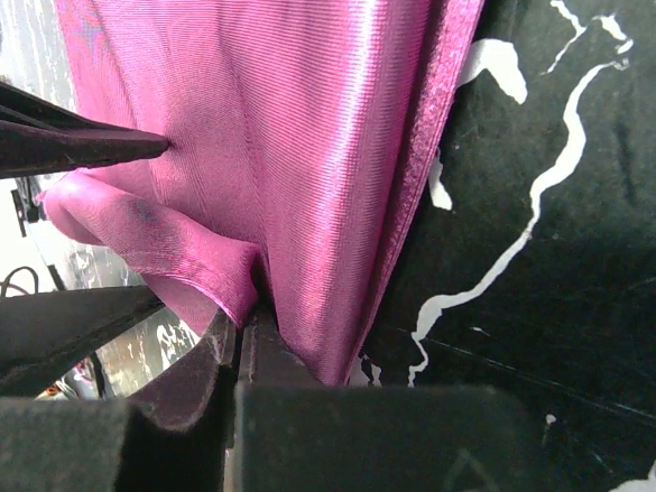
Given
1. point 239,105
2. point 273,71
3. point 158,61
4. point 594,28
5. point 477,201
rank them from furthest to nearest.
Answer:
1. point 158,61
2. point 239,105
3. point 273,71
4. point 477,201
5. point 594,28

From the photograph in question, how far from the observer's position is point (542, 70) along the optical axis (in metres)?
0.07

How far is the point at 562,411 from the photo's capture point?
8.5 cm

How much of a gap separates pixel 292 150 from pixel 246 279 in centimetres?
4.5

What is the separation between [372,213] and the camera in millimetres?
99

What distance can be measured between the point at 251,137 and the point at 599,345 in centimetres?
9.0

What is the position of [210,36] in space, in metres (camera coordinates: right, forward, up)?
(-0.033, 0.132, 0.058)

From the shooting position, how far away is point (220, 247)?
0.14 metres

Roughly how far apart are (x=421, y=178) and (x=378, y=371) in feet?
0.17

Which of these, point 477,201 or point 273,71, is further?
point 273,71

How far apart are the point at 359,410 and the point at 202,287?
10.9 cm

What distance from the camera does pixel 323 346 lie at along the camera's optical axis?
116 millimetres

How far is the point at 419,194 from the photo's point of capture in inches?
3.71

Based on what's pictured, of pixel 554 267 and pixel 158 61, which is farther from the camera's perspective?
pixel 158 61

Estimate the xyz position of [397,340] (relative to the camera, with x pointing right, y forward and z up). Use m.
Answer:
(0.015, 0.112, -0.021)

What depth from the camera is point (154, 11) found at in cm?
15.3

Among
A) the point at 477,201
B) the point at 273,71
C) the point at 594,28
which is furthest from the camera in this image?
the point at 273,71

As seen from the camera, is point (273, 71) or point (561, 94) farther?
point (273, 71)

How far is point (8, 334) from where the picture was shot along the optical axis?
0.522 ft

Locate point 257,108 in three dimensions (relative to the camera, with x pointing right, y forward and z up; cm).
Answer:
(-1.7, 11.8, 3.4)

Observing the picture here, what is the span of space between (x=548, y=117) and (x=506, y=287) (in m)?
0.03

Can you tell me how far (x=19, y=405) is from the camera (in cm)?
3.0

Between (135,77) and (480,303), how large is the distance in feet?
0.50
